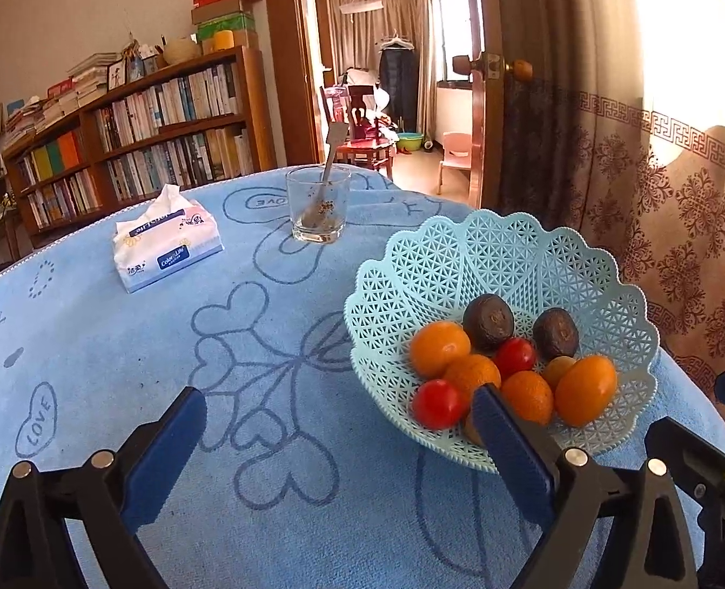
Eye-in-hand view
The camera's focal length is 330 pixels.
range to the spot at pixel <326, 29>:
335.1 centimetres
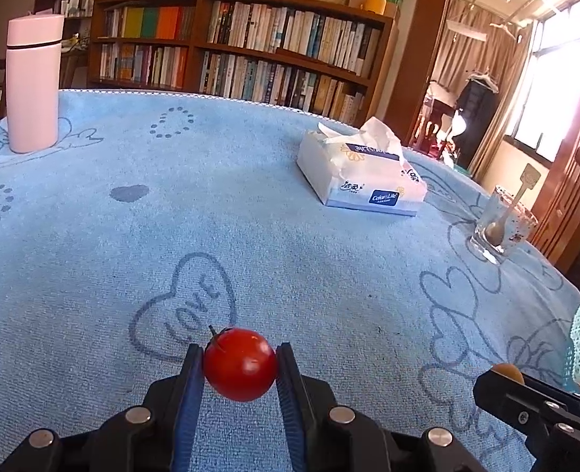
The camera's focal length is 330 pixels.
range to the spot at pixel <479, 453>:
14.2 centimetres
